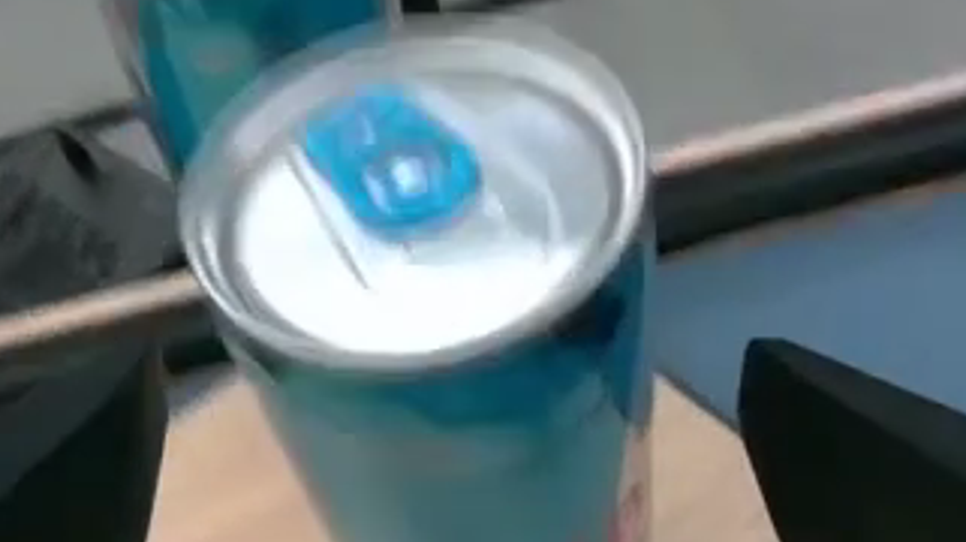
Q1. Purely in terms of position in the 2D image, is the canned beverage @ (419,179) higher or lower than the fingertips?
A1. higher

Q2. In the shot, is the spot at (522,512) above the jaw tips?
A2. no

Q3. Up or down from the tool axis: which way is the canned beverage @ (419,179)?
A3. up

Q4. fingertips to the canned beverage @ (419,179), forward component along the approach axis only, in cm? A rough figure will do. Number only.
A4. 1

